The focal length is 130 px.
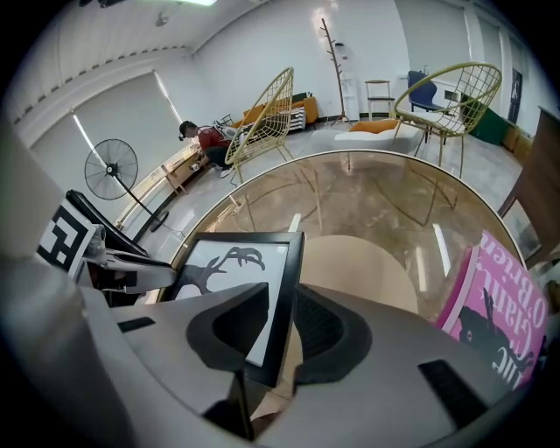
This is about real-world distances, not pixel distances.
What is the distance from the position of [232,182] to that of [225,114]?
255.0cm

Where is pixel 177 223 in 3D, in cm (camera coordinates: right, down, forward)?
(-128.2, 6.3, 136.4)

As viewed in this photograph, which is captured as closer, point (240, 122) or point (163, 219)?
point (163, 219)

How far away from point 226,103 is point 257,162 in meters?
2.33

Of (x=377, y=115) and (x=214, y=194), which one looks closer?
(x=214, y=194)

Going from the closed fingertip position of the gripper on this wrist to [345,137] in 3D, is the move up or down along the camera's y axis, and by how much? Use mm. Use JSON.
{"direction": "up", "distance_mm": 538}

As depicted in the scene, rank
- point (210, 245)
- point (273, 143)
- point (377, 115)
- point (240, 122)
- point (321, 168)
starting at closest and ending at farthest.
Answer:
point (210, 245) < point (321, 168) < point (273, 143) < point (377, 115) < point (240, 122)

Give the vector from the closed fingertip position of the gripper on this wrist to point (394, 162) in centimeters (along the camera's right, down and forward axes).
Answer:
(23.6, -16.8, 10.4)

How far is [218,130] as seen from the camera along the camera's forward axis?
1.47 meters

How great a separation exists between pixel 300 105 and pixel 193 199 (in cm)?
237.7

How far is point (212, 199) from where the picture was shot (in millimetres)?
1425

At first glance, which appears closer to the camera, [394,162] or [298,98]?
[394,162]

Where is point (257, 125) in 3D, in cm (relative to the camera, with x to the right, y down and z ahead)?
(-8.0, -30.3, 37.6)

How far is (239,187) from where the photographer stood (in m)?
0.33

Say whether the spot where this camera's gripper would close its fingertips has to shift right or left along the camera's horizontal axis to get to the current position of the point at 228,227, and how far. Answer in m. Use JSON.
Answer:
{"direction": "left", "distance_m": 0.125}

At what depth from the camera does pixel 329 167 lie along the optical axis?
29.3cm

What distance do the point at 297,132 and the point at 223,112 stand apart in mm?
2093

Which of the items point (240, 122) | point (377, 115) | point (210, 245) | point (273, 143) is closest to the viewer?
point (210, 245)

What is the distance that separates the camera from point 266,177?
0.34 metres

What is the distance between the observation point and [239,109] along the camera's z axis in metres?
2.48

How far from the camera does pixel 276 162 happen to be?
1.47 m

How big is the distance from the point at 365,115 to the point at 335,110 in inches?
22.24

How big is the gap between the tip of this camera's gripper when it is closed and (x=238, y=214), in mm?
250

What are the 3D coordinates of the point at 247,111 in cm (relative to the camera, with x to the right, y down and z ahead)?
(-78.4, -239.0, 242.8)

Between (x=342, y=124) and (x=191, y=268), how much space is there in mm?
2557

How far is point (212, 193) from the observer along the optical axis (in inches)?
60.01

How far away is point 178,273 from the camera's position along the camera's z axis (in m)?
0.18
